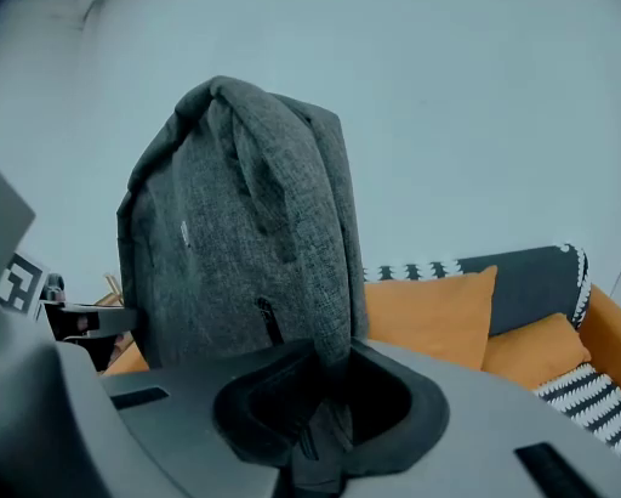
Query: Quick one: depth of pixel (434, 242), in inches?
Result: It's 16.0 inches away.
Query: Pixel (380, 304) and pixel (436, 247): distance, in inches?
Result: Roughly 9.2 inches in a straight line.
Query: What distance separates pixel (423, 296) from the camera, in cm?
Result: The depth is 30.5 centimetres.
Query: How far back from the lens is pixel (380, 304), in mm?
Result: Roughly 330 millimetres.
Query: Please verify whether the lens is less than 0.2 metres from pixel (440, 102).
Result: No
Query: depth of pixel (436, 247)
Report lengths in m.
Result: About 0.408 metres from the camera.
